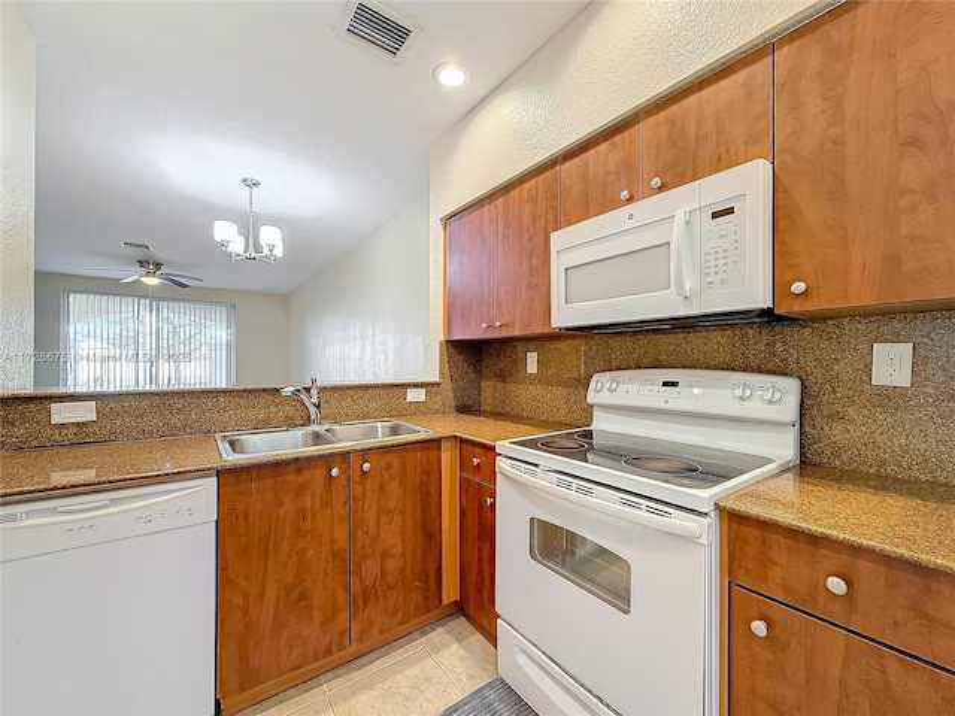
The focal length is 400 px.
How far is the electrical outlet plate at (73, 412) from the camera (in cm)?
159.7
